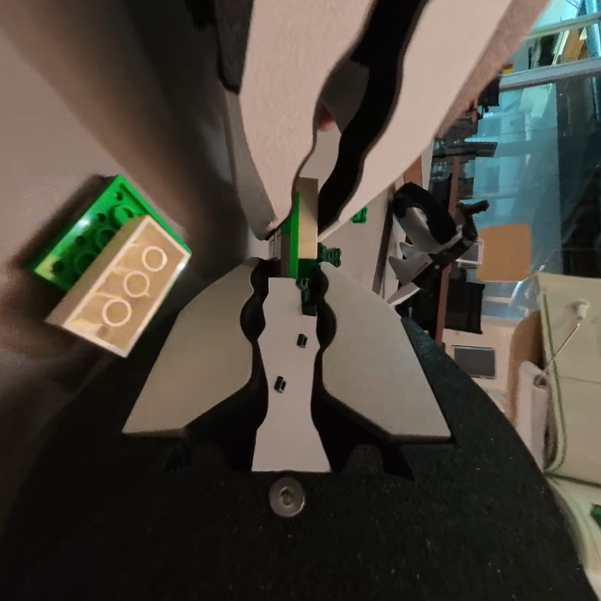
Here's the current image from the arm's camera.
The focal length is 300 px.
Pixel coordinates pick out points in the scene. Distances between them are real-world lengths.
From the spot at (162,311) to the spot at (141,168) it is 4.6 cm.
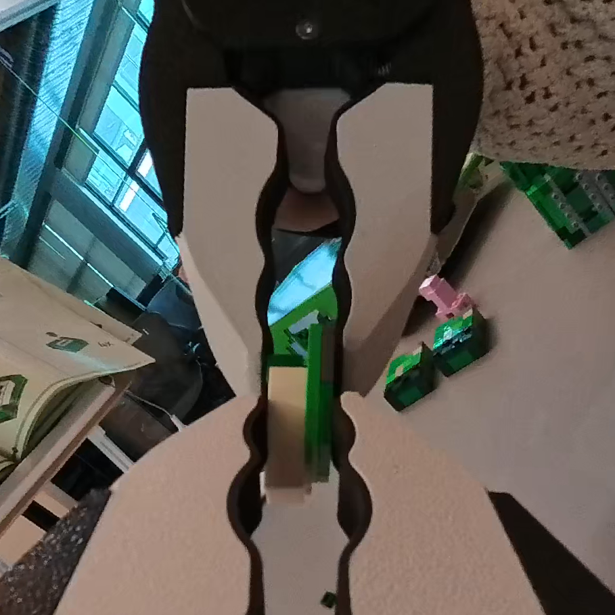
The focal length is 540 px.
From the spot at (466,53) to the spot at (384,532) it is 13.7 cm.
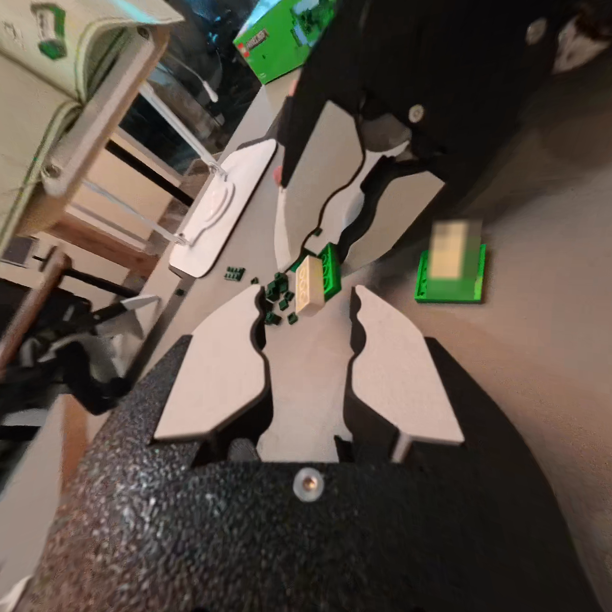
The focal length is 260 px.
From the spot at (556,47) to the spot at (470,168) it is 4.2 cm.
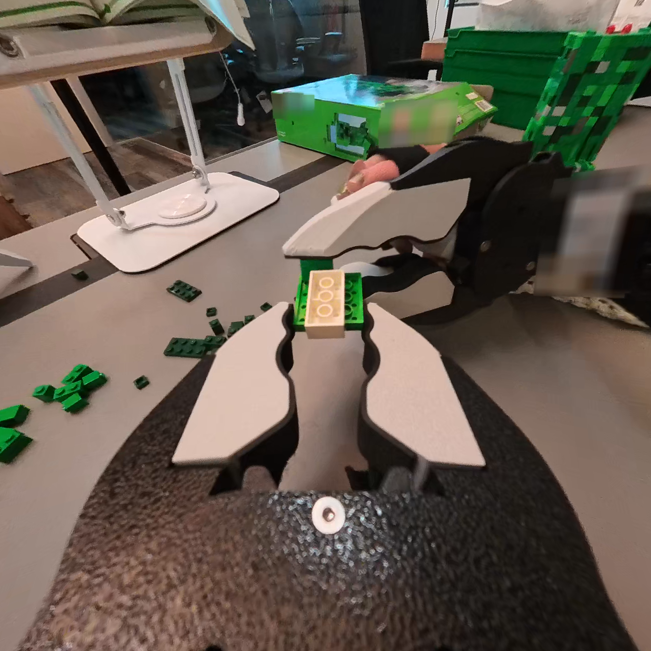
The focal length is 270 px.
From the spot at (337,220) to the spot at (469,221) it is 7.4 cm.
